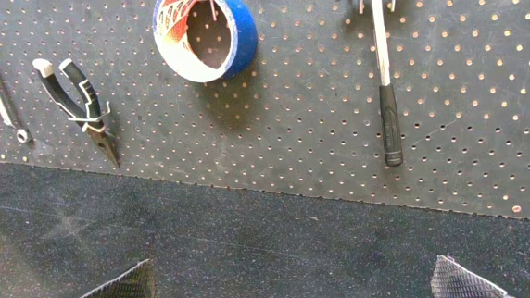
how much left or right till im lined up with the pegboard at (271, 130)
[centimetres] Answer: left 3.2
Please find the distance between the tape roll at (195, 69) and the gripper's fingertips. [centimetres] Digits only. Answer: 29.0
How far does the TCP still need to travel forward to reach the level of the pegboard at (271, 130) in centimetres? Digits only. Answer: 27.6
